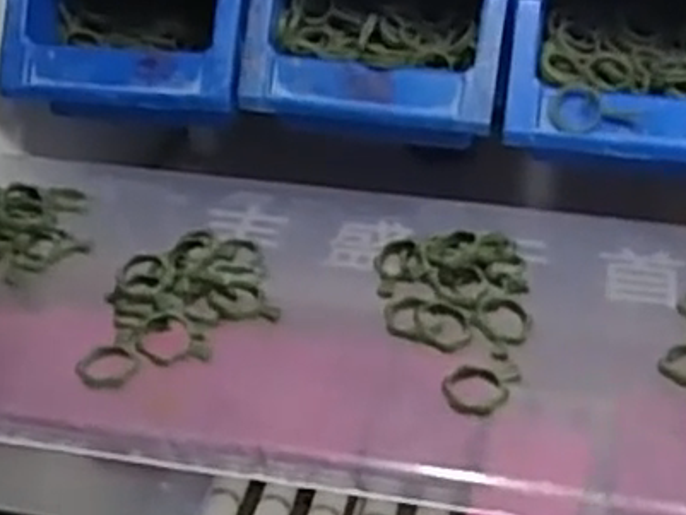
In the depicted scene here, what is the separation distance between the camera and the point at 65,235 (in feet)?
1.570

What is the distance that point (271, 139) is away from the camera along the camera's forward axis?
0.762 metres

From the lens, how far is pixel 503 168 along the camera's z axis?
2.411ft

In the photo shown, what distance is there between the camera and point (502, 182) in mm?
731

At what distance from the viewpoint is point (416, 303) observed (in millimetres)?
432

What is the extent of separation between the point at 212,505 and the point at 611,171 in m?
0.358

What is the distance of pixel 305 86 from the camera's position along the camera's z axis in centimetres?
51.9

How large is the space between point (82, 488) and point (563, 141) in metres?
0.267

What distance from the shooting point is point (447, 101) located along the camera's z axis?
1.657ft

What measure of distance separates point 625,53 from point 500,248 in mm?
135

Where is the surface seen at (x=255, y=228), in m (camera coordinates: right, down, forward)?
(-0.038, -0.013, 0.492)

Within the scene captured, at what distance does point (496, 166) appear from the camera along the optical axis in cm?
73.6

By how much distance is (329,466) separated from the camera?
1.244 ft

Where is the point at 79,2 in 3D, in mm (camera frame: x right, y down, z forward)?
(-139, -135, 591)

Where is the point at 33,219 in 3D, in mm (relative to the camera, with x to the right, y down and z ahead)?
(-129, -16, 468)
